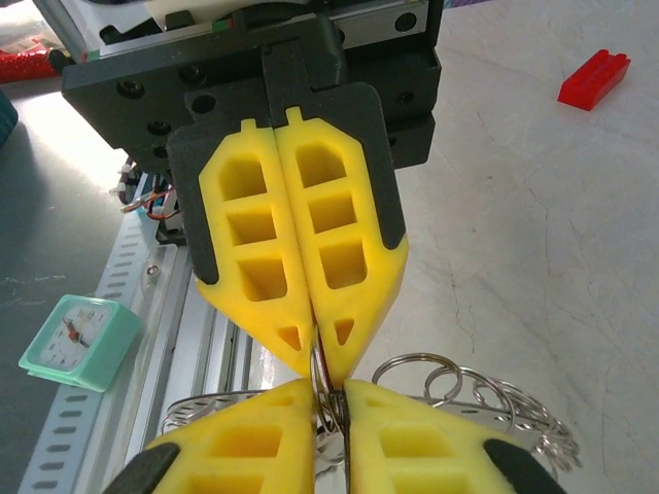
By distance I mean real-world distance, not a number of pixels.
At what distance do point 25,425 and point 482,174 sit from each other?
0.410 metres

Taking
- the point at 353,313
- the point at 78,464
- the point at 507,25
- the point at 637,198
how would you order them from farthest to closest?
the point at 507,25 → the point at 637,198 → the point at 78,464 → the point at 353,313

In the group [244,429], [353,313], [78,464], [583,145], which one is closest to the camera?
[244,429]

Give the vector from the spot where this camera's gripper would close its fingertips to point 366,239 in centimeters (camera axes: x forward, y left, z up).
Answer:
(0.1, -0.8, 3.7)

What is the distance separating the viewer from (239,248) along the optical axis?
94 mm

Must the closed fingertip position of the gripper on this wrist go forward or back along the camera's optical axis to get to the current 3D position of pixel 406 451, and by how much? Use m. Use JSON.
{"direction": "back", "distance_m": 0.021}

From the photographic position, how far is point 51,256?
15.43 inches

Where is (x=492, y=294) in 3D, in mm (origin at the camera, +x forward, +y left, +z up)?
(285, -119, -33)

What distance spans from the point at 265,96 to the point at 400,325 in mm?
217

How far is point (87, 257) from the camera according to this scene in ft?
1.253

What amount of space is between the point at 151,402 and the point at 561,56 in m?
0.515

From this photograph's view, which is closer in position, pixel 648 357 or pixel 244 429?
pixel 244 429

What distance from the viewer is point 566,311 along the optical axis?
0.268m

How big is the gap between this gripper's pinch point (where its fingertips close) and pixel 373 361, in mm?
187

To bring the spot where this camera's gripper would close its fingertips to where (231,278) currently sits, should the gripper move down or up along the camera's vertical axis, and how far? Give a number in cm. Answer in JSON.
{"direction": "up", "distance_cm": 2.8}

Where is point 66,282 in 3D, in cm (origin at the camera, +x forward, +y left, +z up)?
(36.8, 23.7, -3.1)

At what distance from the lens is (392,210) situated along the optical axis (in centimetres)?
9.4

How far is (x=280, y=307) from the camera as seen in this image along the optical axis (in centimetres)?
9.3

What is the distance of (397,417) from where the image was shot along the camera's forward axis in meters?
0.072

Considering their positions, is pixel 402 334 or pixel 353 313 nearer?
pixel 353 313

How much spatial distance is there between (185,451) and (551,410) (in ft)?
0.791

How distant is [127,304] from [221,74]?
28.8cm

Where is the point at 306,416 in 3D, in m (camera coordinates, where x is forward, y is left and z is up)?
(0.073, 0.003, -0.030)

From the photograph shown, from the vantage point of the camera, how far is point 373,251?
94 mm

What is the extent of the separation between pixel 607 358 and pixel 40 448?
38.0cm

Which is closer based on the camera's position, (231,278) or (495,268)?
(231,278)

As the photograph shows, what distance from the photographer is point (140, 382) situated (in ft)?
0.967
